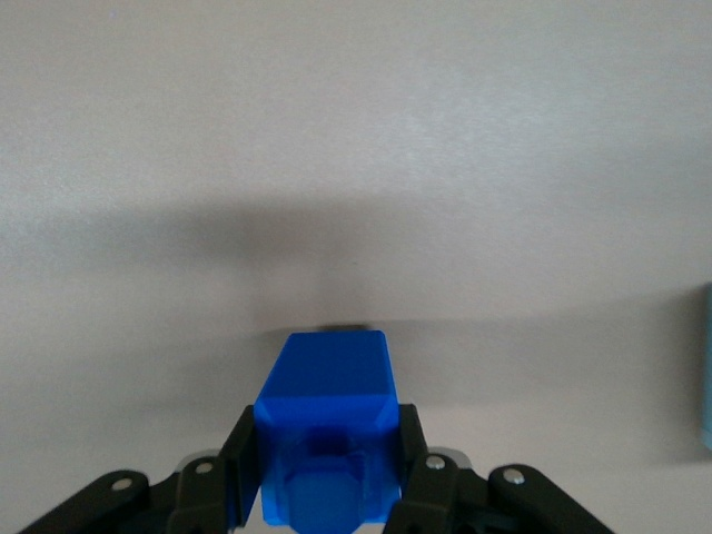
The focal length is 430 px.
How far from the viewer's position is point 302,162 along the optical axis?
204mm

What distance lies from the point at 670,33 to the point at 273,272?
8.51 inches

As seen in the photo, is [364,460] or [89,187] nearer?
[364,460]

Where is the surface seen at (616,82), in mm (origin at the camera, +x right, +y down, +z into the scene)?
(120, -87, 199)

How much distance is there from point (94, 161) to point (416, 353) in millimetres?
183

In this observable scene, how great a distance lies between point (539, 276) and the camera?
215mm

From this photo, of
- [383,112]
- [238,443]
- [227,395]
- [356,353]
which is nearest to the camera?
[238,443]

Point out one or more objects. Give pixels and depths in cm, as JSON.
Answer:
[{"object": "brown table", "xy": [356, 145], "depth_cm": 20.3}]

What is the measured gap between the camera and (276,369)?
0.164 m

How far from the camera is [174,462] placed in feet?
0.759

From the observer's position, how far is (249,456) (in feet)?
0.401

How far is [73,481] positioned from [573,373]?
276 millimetres

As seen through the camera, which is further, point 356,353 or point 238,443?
point 356,353

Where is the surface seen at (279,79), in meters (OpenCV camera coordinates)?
(-0.037, -0.087, 0.197)

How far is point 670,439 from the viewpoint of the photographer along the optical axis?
23.3 centimetres

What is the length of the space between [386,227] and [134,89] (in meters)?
0.134

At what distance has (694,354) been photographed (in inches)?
8.80

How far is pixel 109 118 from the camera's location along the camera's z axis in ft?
0.652
